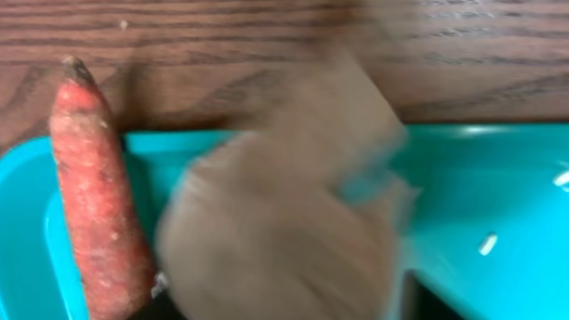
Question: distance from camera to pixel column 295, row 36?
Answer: 10.0 cm or so.

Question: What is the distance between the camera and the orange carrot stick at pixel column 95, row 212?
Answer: That's 9.8 cm.

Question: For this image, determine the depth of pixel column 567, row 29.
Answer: It's roughly 8.4 cm from the lens.

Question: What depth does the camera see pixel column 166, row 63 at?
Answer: Roughly 11.2 cm.

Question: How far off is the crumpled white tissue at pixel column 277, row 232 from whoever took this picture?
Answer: Roughly 8.5 cm.

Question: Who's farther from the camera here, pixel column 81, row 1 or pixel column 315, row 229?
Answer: Pixel column 81, row 1, I'd say.

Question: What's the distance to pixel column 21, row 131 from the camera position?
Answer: 13.2 cm or so.

